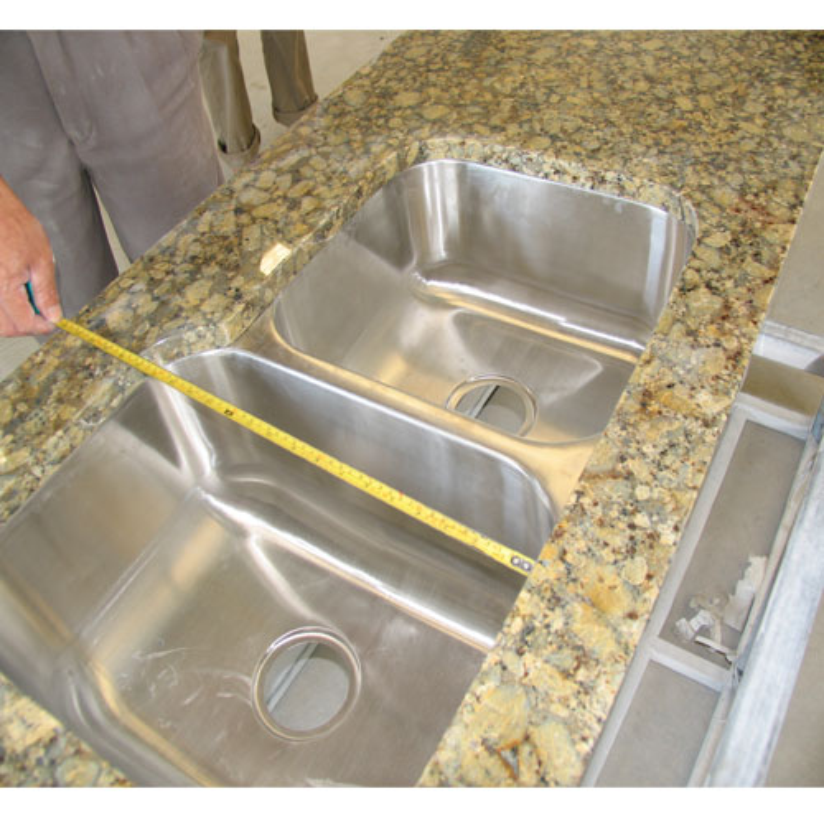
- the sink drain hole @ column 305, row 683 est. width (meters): 0.09
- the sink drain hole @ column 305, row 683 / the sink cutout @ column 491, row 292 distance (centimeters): 45
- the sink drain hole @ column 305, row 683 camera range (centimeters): 86
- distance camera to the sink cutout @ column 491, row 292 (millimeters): 1065
